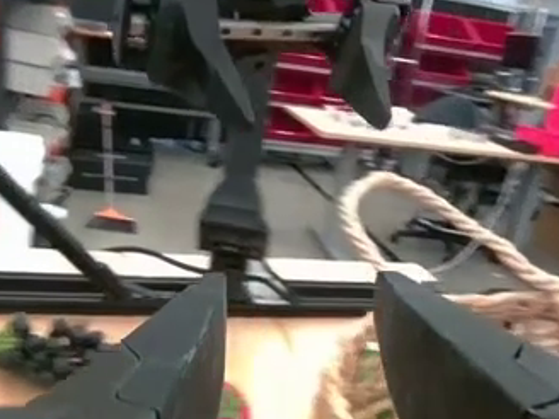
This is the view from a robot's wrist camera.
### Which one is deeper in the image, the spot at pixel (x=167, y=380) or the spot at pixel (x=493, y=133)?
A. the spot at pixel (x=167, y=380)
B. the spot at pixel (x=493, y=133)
B. the spot at pixel (x=493, y=133)

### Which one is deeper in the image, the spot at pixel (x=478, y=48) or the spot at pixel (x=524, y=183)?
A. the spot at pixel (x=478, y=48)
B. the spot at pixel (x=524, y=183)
A. the spot at pixel (x=478, y=48)

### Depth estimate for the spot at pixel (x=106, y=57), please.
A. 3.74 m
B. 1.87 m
A. 3.74 m

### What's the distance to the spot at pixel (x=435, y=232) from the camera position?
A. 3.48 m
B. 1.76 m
A. 3.48 m

